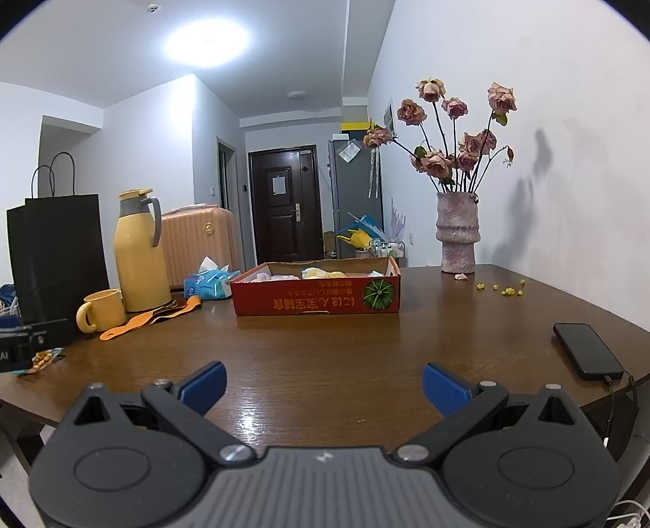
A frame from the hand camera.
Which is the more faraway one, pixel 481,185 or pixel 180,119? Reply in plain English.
Given pixel 481,185 and pixel 180,119, the farther one from the lens is pixel 180,119.
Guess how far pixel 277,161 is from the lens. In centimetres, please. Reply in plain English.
Looking through the camera, pixel 277,161 is about 481.1 cm away.
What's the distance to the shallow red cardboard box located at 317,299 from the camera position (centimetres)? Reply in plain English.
The distance between the lens and the shallow red cardboard box located at 317,299 is 56.5 cm.
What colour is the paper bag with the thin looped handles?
Black
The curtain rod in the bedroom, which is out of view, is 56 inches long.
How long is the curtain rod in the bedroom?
The curtain rod in the bedroom is 56 inches long.
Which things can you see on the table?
A mug, a jug, a pack of tissues, a fruit box, a vase of flowers, a black bag and a phone-like device
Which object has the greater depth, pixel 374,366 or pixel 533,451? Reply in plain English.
Measured from the camera, the farther of pixel 374,366 and pixel 533,451 is pixel 374,366.
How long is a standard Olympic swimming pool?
A standard Olympic swimming pool is 50 metres long.
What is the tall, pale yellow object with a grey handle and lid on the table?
A thermos jug
